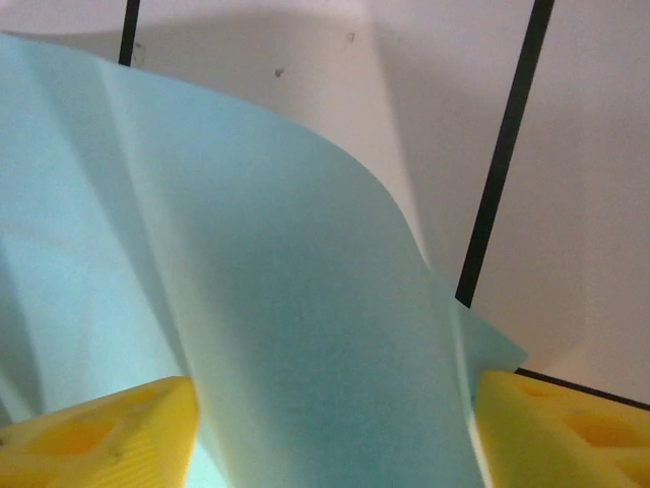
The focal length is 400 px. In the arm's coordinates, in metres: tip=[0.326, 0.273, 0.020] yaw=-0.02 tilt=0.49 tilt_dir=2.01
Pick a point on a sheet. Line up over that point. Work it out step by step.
Sheet: pixel (254, 254)
Going straight down, the gripper lands at: (338, 387)
Gap right in the image ≈ -0.021 m
Gap up in the image ≈ 0.033 m
Image right, in the arm's axes = (cos(yaw), sin(yaw)) = (cos(-0.02), sin(-0.02)) = (1.000, -0.020)
Image up, in the arm's axes = (-sin(yaw), cos(yaw)) = (0.020, 1.000)
Move = gap right × image right + gap up × image up = -0.021 × (1.000, -0.020) + 0.033 × (0.020, 1.000) = (-0.020, 0.033) m
New position = tip + move = (0.326, 0.273) + (-0.020, 0.033) = (0.306, 0.306) m
Distance to move = √((-0.020)² + 0.033²) = 0.039 m
Lined up to begin with (within 0.02 m)? 0.039 ≥ 0.02, so no
